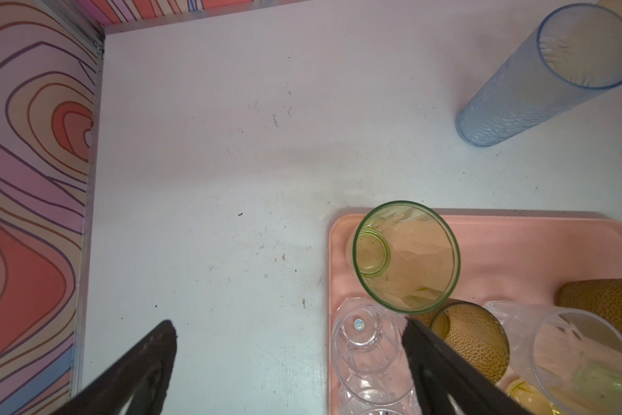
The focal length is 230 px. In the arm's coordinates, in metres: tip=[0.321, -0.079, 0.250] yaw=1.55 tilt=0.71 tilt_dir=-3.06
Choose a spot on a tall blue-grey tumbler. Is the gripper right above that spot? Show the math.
Tall blue-grey tumbler: pixel (565, 67)
Where the gripper would land: (301, 285)
Gap right in the image ≈ 0.291 m
Gap up in the image ≈ 0.220 m
Image right, in the arm's axes = (cos(yaw), sin(yaw)) = (cos(1.55), sin(1.55)) = (0.021, 1.000)
Image up, in the arm's axes = (-sin(yaw), cos(yaw)) = (-1.000, 0.021)
Move = gap right × image right + gap up × image up = 0.291 × (0.021, 1.000) + 0.220 × (-1.000, 0.021) = (-0.214, 0.296) m
Target = tip + move = (0.321, -0.079) + (-0.214, 0.296) = (0.107, 0.217) m
Length of the move = √((-0.214)² + 0.296²) = 0.365 m
Lined up (within 0.02 m)? 0.365 ≥ 0.02, so no
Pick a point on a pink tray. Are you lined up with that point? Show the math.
Pink tray: pixel (523, 255)
Where the gripper would land: (301, 285)
Gap right in the image ≈ 0.290 m
Gap up in the image ≈ 0.036 m
Image right, in the arm's axes = (cos(yaw), sin(yaw)) = (cos(1.55), sin(1.55)) = (0.021, 1.000)
Image up, in the arm's axes = (-sin(yaw), cos(yaw)) = (-1.000, 0.021)
Move = gap right × image right + gap up × image up = 0.290 × (0.021, 1.000) + 0.036 × (-1.000, 0.021) = (-0.030, 0.291) m
Target = tip + move = (0.321, -0.079) + (-0.030, 0.291) = (0.291, 0.212) m
Length of the move = √((-0.030)² + 0.291²) = 0.293 m
Lined up (within 0.02 m)? 0.293 ≥ 0.02, so no
